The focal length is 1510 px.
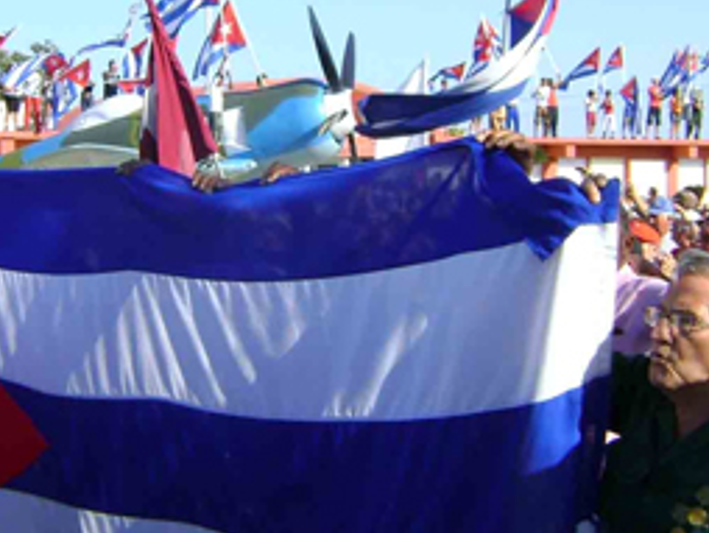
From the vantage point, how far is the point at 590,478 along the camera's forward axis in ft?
11.9

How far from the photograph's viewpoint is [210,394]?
4.54m

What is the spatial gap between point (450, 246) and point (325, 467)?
0.73 metres

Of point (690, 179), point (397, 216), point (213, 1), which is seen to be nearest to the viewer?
point (397, 216)

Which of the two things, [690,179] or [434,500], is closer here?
[434,500]

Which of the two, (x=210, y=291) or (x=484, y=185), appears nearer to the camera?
(x=484, y=185)

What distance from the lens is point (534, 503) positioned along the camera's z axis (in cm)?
362

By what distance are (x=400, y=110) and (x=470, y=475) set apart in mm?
1247

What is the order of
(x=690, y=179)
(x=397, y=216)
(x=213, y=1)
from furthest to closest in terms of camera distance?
(x=690, y=179) > (x=213, y=1) > (x=397, y=216)

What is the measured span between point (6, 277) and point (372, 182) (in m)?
1.88

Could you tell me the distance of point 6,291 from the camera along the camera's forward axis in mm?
5449

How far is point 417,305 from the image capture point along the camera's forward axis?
13.0ft

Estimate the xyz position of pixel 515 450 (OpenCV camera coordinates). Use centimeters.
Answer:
(38, 44, 366)

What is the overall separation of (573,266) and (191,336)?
1446mm

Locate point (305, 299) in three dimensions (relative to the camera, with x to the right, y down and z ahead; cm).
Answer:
(-14, 9, 427)

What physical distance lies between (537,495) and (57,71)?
37796 mm

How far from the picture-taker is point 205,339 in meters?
4.58

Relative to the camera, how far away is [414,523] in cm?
391

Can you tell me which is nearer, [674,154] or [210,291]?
[210,291]

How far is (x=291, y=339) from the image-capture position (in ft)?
14.1

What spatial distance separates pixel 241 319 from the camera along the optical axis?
14.7 feet

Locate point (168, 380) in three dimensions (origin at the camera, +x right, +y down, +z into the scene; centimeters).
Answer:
(-57, 35, 469)

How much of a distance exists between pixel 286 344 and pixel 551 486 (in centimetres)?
101
